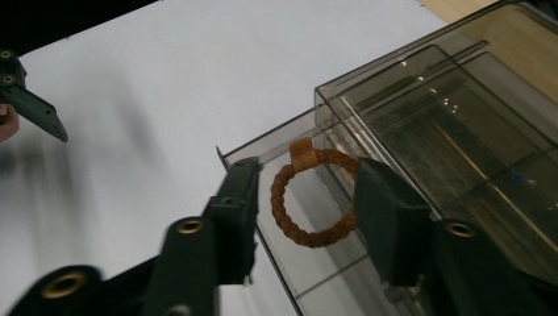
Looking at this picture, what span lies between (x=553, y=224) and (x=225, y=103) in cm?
27.4

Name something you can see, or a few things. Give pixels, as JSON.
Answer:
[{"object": "brown braided bracelet", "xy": [279, 198]}]

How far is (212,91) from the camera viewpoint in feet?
0.974

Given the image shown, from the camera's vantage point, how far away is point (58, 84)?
1.090ft

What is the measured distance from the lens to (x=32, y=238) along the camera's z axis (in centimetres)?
24.7

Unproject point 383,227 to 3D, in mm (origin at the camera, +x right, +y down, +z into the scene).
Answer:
(27, 18, 74)

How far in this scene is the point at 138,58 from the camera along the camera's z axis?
0.334 m

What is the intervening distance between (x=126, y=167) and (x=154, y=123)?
5.2cm

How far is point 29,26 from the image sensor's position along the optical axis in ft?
1.292

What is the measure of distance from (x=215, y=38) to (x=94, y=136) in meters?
0.169

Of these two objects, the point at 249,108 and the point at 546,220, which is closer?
the point at 546,220

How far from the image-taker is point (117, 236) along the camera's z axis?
0.782ft

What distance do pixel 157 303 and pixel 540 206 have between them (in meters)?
0.250

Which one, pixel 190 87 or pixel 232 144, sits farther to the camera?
pixel 190 87

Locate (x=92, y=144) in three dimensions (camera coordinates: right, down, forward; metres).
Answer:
(-0.187, -0.014, 0.286)

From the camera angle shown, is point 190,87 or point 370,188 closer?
point 370,188

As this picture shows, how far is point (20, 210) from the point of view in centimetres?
26.2

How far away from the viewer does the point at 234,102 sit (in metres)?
0.287
